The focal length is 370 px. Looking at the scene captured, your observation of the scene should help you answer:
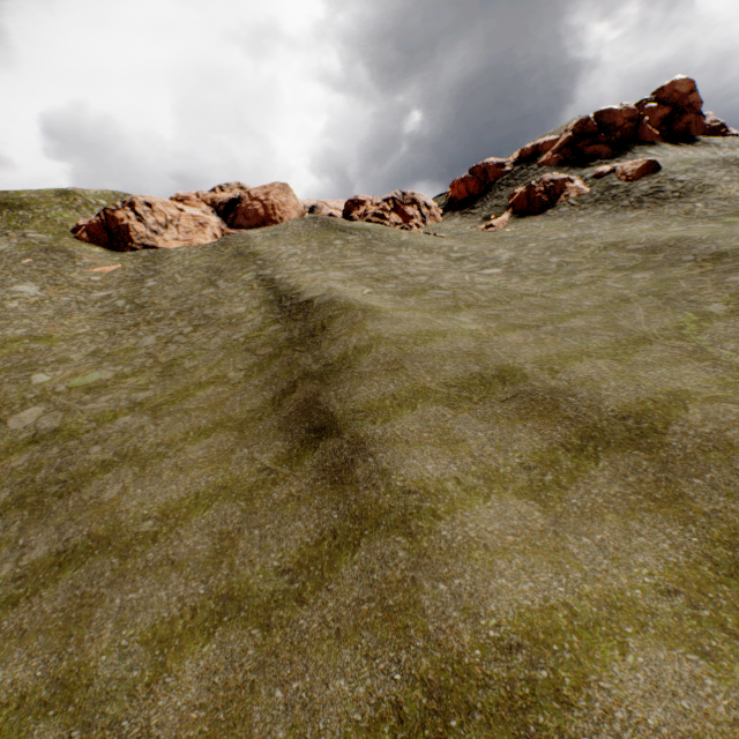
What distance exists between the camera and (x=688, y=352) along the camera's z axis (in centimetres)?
1216

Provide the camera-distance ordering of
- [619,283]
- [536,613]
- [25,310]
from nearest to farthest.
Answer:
[536,613] < [619,283] < [25,310]

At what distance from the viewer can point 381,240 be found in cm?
3150

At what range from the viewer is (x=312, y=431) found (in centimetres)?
1066

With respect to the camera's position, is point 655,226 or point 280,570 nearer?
point 280,570

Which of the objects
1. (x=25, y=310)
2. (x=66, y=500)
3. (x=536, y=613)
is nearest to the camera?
(x=536, y=613)

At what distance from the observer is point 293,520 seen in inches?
331

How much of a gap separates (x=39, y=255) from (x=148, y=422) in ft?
106

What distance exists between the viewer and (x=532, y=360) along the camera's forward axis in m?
12.3

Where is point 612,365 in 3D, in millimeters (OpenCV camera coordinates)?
(7760, -129, 11797)

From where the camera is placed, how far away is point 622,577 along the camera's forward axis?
21.1ft

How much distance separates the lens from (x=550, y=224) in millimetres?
32438

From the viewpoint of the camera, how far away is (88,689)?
254 inches

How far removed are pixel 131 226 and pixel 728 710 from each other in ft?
162

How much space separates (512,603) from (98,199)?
2844 inches

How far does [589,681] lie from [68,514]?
12427 millimetres

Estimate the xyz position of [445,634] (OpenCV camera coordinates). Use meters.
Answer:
(1.17, 4.10, 5.72)

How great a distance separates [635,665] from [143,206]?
169ft

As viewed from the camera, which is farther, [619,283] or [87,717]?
[619,283]

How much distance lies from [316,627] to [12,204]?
66.8 m

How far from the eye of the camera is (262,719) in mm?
5500

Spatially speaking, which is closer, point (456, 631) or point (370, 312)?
point (456, 631)

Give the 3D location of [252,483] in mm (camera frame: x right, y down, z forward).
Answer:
(-3107, 3016, 9797)
